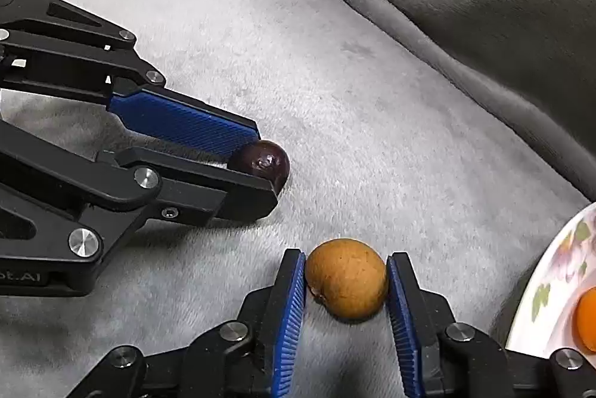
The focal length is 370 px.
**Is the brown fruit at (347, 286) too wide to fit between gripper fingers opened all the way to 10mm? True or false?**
true

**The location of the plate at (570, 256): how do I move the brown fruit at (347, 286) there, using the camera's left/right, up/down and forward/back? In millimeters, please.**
83mm to the right, 3mm up and 8mm forward

